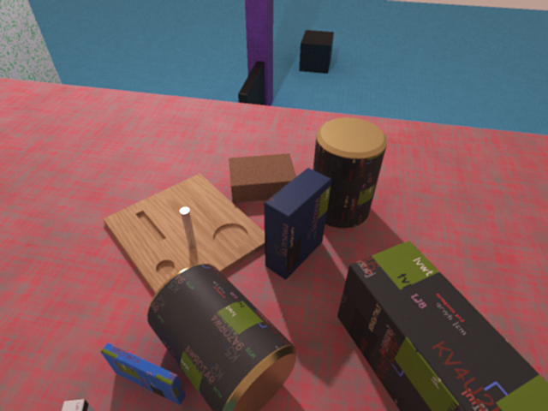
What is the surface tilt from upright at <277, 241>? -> 0°
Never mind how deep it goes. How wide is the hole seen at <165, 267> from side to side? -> 2.0 centimeters
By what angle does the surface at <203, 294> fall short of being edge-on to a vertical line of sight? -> 85°
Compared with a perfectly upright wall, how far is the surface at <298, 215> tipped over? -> 1°
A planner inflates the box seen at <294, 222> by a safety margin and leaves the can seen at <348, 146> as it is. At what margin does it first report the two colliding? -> 2.2 centimeters
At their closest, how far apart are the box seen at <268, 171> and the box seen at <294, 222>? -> 5.8 centimeters
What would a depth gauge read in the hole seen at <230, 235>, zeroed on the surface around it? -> 0.4 centimeters
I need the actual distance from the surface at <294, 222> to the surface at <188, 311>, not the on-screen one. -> 12.0 centimeters
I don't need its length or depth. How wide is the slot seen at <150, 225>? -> 1.0 centimeters
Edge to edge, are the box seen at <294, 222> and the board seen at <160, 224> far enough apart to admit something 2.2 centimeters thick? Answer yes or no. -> no
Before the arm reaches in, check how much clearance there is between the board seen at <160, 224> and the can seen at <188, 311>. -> 1.9 centimeters
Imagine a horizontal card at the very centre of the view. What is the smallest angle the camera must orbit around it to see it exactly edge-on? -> 44°
